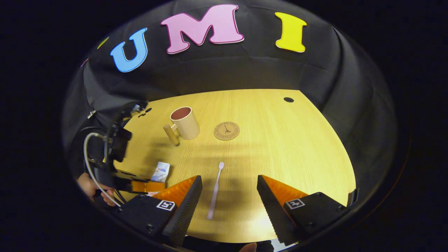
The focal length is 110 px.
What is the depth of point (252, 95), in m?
0.53
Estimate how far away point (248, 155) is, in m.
0.29
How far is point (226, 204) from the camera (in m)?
0.20
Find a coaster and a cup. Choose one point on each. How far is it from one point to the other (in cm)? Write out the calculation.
Coaster: pixel (226, 130), depth ≈ 37.8 cm
Cup: pixel (189, 130), depth ≈ 34.0 cm
Difference across the image ≈ 11.7 cm
Depth difference = 37.8 − 34.0 = 3.8 cm
Straight-line distance = √(difference across the image² + depth difference²) = √(11.7² + 3.8²) = 12.3 cm
